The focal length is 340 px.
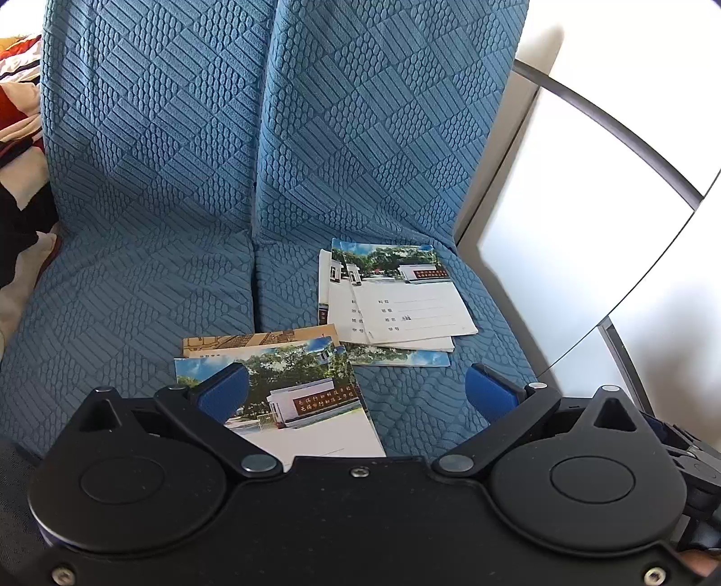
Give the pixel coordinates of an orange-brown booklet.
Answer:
(261, 338)

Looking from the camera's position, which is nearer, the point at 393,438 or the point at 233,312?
the point at 393,438

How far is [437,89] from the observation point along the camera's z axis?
417 mm

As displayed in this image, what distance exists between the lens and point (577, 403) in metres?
0.081

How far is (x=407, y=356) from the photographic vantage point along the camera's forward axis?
0.420m

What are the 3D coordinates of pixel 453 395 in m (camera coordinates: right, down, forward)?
(0.117, 0.138, 0.397)

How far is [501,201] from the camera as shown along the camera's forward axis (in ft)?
1.946

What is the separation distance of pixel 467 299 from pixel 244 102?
1.430 ft

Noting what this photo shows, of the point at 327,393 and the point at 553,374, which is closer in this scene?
the point at 327,393

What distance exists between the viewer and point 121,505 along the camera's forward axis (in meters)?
0.038

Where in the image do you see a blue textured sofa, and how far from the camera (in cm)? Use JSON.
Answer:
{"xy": [180, 157], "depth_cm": 40.8}

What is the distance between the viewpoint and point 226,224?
1.615ft

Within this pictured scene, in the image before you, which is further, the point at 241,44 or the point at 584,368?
the point at 584,368

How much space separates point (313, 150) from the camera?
1.413 feet

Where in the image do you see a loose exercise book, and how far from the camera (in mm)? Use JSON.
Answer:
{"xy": [293, 397], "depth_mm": 311}

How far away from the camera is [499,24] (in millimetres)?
351

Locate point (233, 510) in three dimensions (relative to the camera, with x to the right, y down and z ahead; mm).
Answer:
(-22, 39, 45)

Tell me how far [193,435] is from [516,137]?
657mm

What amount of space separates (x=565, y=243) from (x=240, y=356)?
0.494 m

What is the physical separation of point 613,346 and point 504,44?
474 mm
